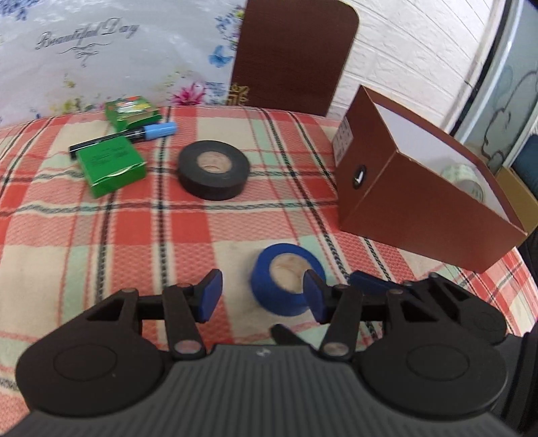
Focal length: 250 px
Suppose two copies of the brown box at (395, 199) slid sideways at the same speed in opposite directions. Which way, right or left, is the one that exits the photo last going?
Left

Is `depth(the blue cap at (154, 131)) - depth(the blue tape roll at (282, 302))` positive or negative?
Positive

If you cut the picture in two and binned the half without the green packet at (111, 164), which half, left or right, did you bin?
Right

